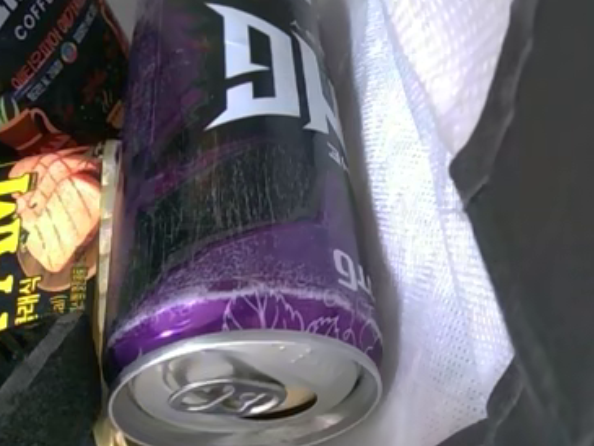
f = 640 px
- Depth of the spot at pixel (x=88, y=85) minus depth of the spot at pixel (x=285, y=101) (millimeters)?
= 40
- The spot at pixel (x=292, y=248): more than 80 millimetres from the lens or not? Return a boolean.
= true
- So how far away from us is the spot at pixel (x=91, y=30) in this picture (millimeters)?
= 185
